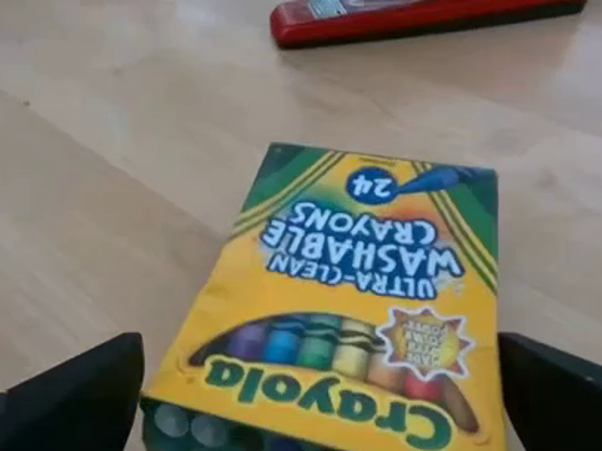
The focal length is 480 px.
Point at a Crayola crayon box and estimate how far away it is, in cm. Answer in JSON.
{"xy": [323, 399], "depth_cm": 9.7}
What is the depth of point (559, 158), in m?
0.192
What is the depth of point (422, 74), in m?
0.243
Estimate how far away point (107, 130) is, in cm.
22.3
